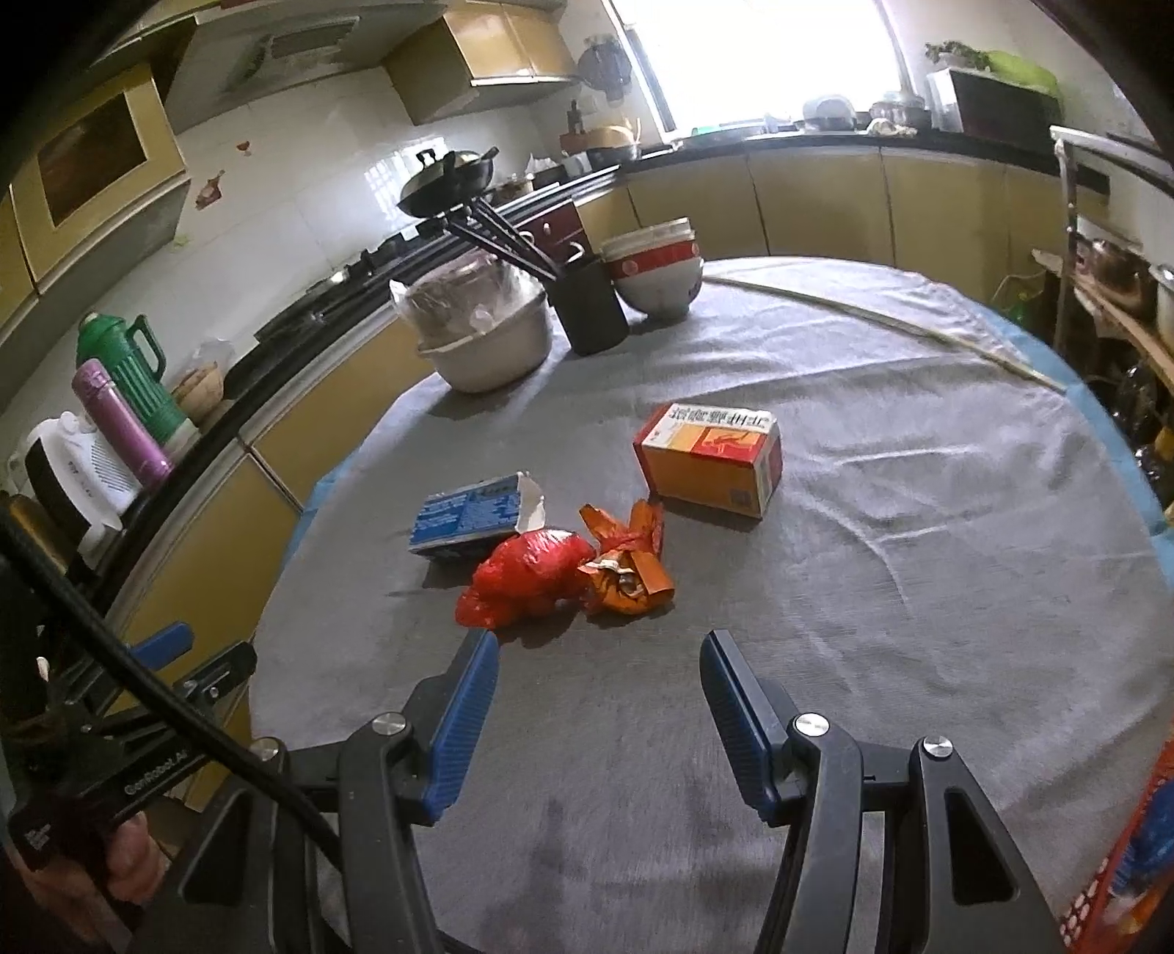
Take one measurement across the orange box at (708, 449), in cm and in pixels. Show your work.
Actual size ≈ 6.3 cm
Edges: (697, 503), (718, 407)
Size in the image = √((718 - 697)² + (503 - 407)²) = 98 px
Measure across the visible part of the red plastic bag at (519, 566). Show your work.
Actual size ≈ 4.8 cm
Edges: (511, 538), (534, 616)
Size in the image = √((534 - 511)² + (616 - 538)²) = 81 px
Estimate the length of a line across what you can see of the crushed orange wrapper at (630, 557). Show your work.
Actual size ≈ 4.4 cm
Edges: (585, 562), (660, 555)
Size in the image = √((660 - 585)² + (562 - 555)²) = 75 px
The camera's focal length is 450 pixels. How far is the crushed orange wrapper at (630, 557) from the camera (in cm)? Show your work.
Depth = focal length × actual size / size in the image = 450 × 4.4 / 75 = 26.4 cm
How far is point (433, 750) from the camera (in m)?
0.074
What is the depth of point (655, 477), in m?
0.297
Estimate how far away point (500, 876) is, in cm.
16.7
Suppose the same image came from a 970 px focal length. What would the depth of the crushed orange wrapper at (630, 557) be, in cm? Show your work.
Depth = focal length × actual size / size in the image = 970 × 4.4 / 75 = 56.9 cm
